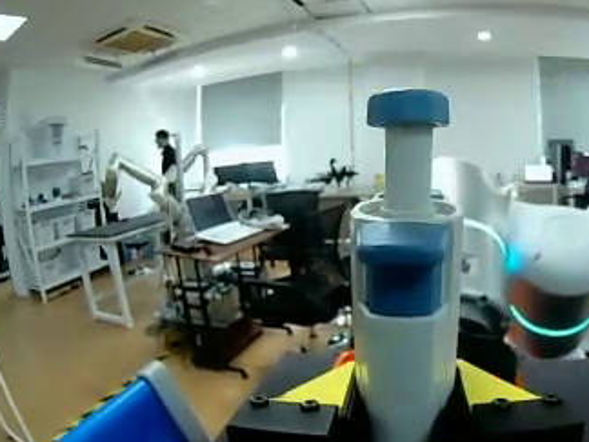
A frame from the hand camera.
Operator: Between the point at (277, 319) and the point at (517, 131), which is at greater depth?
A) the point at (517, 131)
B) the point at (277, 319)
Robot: A) the point at (517, 131)
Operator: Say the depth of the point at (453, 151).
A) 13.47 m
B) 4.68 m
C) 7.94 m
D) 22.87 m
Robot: B) 4.68 m
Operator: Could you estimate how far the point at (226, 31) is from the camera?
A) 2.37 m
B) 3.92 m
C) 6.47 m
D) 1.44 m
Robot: B) 3.92 m
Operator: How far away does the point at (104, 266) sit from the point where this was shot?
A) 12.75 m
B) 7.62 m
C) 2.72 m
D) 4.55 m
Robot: D) 4.55 m
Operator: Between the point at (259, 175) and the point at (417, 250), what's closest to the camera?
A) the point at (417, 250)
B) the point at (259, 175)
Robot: A) the point at (417, 250)
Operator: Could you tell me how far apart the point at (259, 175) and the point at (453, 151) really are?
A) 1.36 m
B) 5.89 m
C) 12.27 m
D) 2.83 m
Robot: D) 2.83 m
